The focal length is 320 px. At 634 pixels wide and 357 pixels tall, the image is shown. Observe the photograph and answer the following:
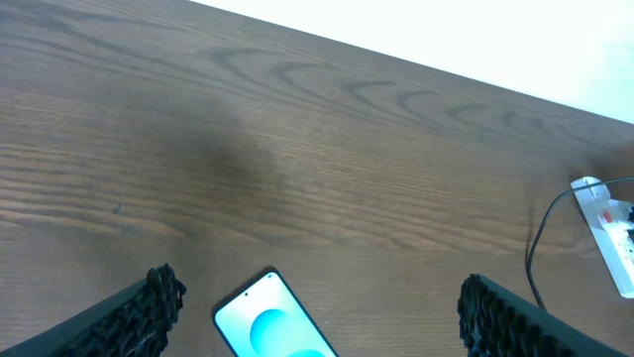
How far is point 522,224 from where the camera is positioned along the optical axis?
502mm

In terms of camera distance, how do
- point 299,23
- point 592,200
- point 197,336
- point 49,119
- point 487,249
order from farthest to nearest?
1. point 592,200
2. point 299,23
3. point 487,249
4. point 49,119
5. point 197,336

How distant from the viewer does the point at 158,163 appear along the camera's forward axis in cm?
34.6

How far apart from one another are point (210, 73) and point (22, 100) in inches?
7.72

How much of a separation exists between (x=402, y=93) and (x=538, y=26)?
260 mm

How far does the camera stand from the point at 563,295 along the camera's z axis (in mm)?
466

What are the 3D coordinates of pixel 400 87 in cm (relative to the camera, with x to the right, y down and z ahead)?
(13.8, -15.5, 54.8)

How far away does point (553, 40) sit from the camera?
1.869ft

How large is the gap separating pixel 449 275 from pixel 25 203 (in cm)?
46.2

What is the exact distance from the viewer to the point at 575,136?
0.683 metres

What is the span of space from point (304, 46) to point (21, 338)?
472mm

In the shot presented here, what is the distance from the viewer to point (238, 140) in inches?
15.48

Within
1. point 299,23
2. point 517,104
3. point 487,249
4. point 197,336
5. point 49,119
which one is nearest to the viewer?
point 197,336

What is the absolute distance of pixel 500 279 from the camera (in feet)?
1.438

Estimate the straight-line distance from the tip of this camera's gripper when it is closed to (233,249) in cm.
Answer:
25.7

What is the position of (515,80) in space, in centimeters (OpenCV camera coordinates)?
(40.3, -20.1, 65.7)

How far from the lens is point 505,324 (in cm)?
8.0

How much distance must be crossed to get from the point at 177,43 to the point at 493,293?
465 mm

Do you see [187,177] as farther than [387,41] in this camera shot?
No

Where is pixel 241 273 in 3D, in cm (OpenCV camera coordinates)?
(-8.0, 9.6, 32.6)

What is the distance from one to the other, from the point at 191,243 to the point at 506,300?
11.84 inches

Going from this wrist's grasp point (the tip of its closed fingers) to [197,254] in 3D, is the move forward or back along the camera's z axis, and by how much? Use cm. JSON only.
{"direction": "forward", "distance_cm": 22.4}

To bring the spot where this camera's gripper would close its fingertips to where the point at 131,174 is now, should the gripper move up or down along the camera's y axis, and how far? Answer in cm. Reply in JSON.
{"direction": "up", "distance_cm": 3.8}

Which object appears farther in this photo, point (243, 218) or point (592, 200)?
point (592, 200)

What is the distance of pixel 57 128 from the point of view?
326 mm

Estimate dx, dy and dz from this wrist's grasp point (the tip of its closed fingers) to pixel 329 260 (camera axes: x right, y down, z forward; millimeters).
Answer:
(12, 59, 270)

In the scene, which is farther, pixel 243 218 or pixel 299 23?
pixel 299 23
